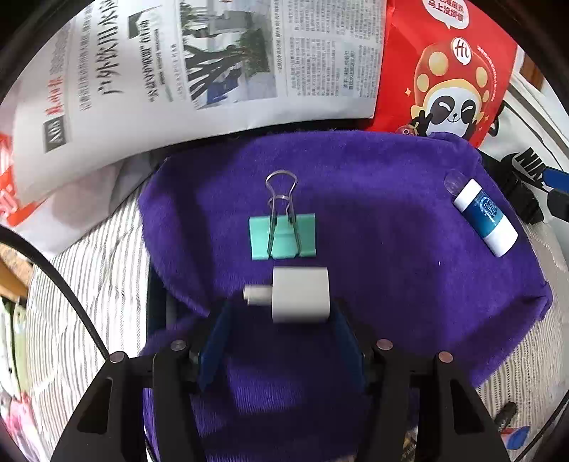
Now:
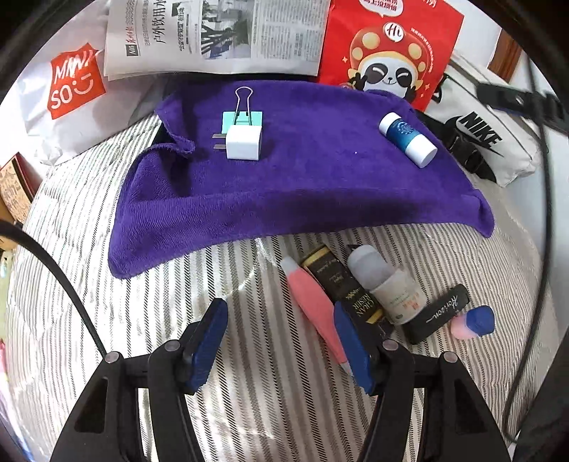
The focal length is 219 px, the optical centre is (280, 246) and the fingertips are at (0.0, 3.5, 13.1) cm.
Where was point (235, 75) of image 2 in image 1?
[255, 130]
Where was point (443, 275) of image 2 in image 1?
[500, 397]
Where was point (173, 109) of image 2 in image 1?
[164, 220]
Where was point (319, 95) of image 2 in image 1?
[379, 152]
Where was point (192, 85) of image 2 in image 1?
[186, 151]
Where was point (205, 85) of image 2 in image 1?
[206, 147]
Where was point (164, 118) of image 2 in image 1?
[153, 248]
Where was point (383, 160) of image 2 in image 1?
[464, 261]
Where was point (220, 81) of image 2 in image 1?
[230, 139]
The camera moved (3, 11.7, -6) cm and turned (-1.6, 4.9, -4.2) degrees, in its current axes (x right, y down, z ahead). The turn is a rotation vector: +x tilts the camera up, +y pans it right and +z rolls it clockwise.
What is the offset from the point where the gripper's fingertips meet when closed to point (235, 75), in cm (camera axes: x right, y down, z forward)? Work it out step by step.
Same point in image 1: (255, 130)
Lens distortion: too large to triangulate
Depth by eye: about 20.5 cm
Right of the camera: about -5.6 cm
Down from the camera: about -21.3 cm
Offset = (right, down, depth) - fingertips = (-5.6, -21.3, 20.5) - (0.0, 3.5, 13.1) = (-5.6, -24.8, 7.4) cm
Between the fingers? no
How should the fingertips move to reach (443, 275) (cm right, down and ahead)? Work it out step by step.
Same point in image 1: (500, 397)
Lens distortion: too large to triangulate
Depth by eye: about 15.4 cm
Right of the camera: about 14.5 cm
Down from the camera: about 2.5 cm
Offset = (right, down, depth) - fingertips = (14.5, 2.5, 15.4) - (0.0, 3.5, 13.1) = (14.5, -1.0, 2.3) cm
Between the fingers? no
